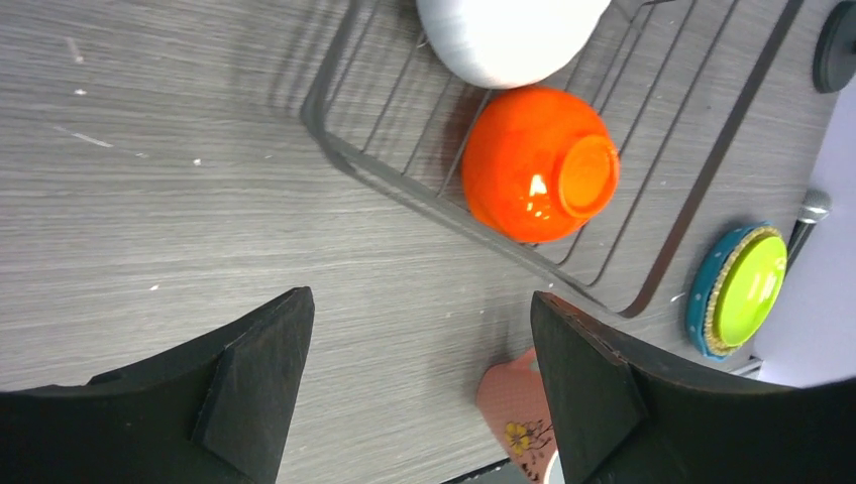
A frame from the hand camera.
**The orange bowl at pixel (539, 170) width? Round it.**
Roughly 0.10m

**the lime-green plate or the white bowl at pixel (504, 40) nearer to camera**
The white bowl

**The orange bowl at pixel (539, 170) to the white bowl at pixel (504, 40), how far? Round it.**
Roughly 0.08m

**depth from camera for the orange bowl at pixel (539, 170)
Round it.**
Roughly 0.26m

